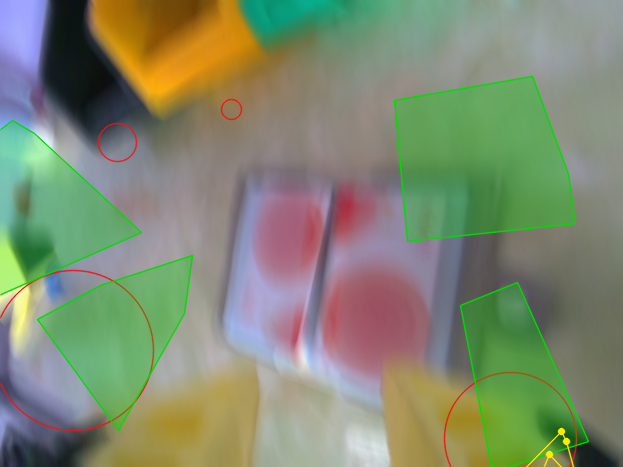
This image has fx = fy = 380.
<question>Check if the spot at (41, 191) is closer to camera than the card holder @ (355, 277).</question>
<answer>No</answer>
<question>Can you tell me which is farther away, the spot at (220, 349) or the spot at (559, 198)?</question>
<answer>The spot at (220, 349) is more distant.</answer>
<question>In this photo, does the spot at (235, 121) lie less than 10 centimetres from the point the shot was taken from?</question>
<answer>No</answer>
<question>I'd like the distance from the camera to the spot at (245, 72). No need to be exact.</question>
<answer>The depth is 27 centimetres.</answer>
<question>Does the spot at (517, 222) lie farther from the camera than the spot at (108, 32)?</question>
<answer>No</answer>
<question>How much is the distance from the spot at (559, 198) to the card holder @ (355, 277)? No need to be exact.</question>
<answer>Around 9 centimetres, point to point.</answer>
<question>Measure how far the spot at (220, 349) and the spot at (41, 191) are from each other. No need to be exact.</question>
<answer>Roughly 49 centimetres in a straight line.</answer>
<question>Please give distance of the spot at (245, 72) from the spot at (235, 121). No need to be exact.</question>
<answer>Approximately 4 centimetres.</answer>
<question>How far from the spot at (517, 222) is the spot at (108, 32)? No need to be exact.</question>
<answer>I get 28 centimetres.</answer>
